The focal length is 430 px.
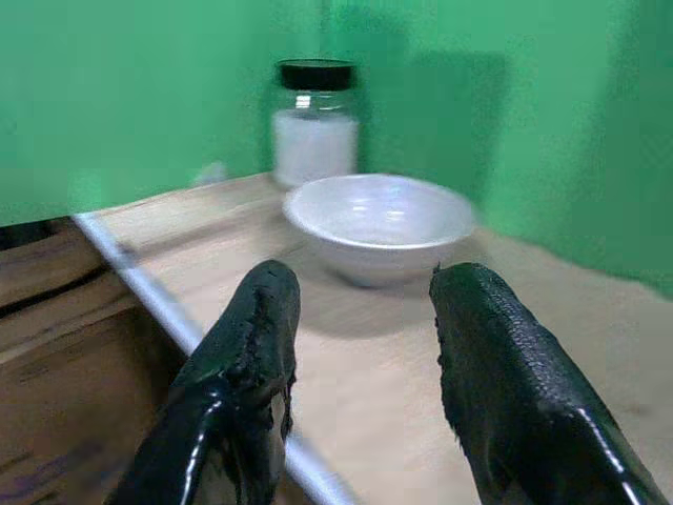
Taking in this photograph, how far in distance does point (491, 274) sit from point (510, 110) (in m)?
0.380

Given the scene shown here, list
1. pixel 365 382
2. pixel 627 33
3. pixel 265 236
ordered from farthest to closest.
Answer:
pixel 265 236
pixel 627 33
pixel 365 382

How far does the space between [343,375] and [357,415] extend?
3.2cm

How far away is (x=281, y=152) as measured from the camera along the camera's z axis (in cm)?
53.2

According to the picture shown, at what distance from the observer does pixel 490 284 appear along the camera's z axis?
81mm

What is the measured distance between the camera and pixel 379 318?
324mm

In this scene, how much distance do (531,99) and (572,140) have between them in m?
0.054

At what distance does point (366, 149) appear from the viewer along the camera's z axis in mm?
567

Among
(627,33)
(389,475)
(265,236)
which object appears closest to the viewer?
(389,475)

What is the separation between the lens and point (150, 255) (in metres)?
0.397

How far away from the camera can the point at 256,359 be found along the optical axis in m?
0.066

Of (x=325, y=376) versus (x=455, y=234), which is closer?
(x=325, y=376)

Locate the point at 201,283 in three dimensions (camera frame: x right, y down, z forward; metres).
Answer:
(-0.114, 0.031, 0.359)

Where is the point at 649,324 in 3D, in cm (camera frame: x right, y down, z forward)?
(24.5, 6.1, 33.0)

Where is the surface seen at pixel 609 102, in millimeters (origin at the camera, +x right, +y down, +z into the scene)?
(226, -119, 349)

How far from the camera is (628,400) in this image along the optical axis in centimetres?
26.3

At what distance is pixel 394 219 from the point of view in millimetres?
410

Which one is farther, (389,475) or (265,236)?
(265,236)

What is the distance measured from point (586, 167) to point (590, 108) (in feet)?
0.164

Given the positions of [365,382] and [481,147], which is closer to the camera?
[365,382]

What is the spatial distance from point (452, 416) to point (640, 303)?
35.5 centimetres

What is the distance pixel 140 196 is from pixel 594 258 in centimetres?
49.7

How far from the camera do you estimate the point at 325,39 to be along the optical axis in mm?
568
